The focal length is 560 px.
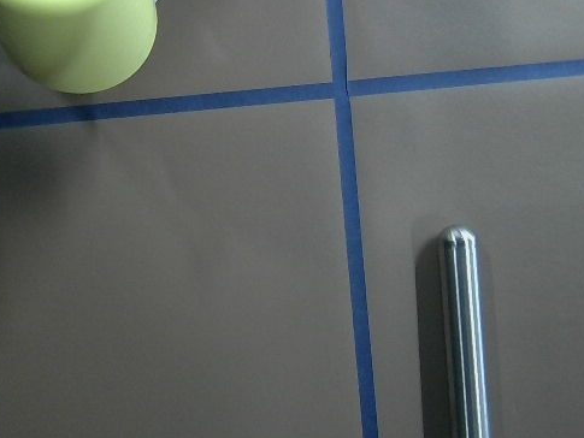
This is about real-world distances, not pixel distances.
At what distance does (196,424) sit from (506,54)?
0.30 m

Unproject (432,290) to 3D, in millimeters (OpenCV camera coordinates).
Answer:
(88, 45, 352)

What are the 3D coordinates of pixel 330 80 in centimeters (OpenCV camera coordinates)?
(2.4, -8.6, 34.5)

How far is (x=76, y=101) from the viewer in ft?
1.14

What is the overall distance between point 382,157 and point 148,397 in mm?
212

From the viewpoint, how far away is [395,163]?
0.35m

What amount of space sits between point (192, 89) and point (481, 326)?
231 mm

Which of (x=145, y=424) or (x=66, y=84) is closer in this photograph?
(x=66, y=84)

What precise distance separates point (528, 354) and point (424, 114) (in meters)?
0.16

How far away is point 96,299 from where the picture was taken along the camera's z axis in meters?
0.35

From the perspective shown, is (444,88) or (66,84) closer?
(66,84)

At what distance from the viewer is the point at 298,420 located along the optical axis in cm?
35.7

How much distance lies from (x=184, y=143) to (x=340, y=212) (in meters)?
0.11

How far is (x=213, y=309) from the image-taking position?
354 mm

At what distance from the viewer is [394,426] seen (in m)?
0.36

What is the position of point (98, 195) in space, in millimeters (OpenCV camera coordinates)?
(-121, -15, 350)

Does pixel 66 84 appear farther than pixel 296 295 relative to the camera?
No

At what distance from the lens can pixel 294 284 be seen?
1.156 ft

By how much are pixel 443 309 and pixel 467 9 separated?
0.19 meters

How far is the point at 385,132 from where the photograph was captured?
0.35m

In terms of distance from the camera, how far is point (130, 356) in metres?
0.36
